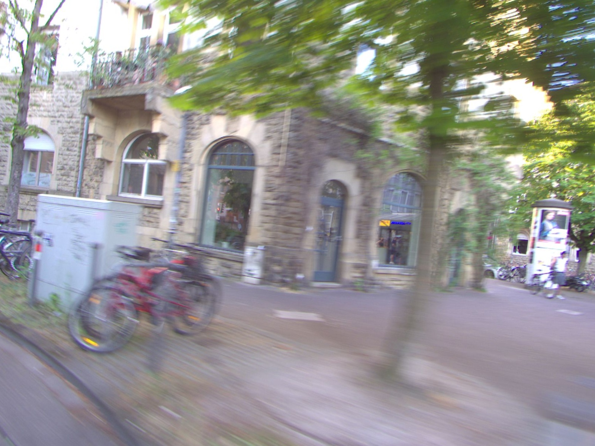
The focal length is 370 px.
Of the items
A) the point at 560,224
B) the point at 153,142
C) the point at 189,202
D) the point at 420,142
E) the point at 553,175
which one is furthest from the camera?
the point at 553,175

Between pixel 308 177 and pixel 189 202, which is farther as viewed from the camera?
pixel 189 202

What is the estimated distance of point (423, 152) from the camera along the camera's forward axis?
3.44m

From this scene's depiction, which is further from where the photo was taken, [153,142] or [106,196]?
[153,142]

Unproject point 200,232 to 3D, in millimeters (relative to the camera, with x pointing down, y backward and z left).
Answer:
(258, -9966, 2640)

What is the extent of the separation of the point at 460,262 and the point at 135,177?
462 inches

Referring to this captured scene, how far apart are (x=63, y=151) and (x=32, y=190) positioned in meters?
1.76

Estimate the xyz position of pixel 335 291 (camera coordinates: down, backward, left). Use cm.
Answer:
(168, -928, -97)

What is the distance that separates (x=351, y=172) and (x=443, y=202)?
20.9ft

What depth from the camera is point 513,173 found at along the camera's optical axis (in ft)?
39.0

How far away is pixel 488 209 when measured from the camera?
1289 centimetres

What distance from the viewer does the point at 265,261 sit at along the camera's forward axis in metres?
8.69

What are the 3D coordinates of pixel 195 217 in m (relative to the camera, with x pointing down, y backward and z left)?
(-0.14, -9.88, 2.76)

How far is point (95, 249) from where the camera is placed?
4131 millimetres

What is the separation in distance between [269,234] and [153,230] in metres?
3.82

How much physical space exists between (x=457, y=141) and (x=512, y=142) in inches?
16.9

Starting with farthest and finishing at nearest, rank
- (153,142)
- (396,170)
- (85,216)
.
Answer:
1. (153,142)
2. (396,170)
3. (85,216)

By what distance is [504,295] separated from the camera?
12.6 metres

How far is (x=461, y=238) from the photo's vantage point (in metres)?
11.6

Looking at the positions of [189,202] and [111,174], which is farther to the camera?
[111,174]

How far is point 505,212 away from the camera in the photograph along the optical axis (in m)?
12.9

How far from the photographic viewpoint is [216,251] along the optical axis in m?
9.58

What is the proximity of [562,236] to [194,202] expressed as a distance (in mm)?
16179
